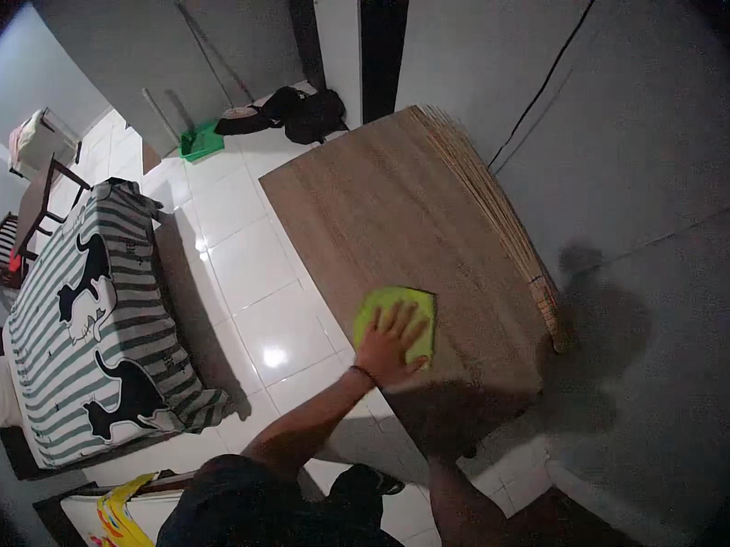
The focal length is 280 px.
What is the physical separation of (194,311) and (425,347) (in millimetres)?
1263

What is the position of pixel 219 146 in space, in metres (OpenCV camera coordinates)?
(-0.984, -0.870, 1.578)

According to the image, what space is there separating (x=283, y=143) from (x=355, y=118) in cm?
57.7

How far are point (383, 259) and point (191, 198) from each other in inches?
59.77

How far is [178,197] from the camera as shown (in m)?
1.50

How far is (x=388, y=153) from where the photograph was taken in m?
0.65

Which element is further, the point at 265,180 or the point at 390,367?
the point at 265,180

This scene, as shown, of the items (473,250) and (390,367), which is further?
(473,250)

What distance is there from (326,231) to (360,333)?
0.23 m

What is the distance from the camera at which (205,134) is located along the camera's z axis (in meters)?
1.58

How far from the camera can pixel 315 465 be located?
3.572 ft

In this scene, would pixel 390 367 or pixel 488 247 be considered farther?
pixel 488 247

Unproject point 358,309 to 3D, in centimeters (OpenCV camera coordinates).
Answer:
(-1.2, 7.2, 56.7)

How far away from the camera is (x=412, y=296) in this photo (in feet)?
1.87

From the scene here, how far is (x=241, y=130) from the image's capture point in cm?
159.6

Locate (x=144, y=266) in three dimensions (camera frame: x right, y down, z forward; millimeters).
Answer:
(-1126, -34, 1109)

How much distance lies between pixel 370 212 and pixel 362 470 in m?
1.24

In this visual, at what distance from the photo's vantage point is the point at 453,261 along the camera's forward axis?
587mm

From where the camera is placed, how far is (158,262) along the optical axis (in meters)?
1.28

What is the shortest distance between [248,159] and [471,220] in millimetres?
1476

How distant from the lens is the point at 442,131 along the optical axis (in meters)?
0.68
